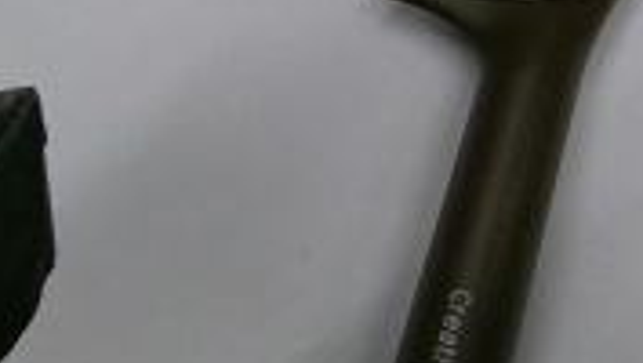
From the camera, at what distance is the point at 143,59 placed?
17.1 cm

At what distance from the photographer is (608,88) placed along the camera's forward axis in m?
0.158

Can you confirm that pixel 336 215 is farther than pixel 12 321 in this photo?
Yes

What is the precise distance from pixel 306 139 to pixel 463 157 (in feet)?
0.110

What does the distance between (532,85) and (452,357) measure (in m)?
0.054

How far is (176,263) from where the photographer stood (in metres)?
0.156

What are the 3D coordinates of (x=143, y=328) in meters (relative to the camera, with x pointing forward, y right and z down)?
(0.152, -0.034, 0.028)

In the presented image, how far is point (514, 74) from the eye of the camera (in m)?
0.149

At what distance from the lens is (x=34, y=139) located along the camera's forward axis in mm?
94

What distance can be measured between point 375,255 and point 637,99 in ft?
0.202

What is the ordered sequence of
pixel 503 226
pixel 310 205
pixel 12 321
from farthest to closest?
pixel 310 205
pixel 503 226
pixel 12 321

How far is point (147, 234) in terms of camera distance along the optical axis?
0.519 feet

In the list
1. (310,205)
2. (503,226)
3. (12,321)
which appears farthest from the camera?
(310,205)

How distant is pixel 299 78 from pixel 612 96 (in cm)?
6.4

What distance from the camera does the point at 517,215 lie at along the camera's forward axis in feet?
0.453

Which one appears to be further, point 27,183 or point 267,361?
point 267,361

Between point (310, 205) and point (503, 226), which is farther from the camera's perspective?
point (310, 205)

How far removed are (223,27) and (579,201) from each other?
8.3cm

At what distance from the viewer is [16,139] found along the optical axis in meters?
0.090

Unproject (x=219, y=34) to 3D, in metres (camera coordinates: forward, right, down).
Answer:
(0.172, -0.022, -0.032)

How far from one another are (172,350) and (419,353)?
4.9 centimetres

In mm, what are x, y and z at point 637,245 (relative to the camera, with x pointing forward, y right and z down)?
(148, 59, 12)

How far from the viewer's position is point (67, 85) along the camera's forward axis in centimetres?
17.1
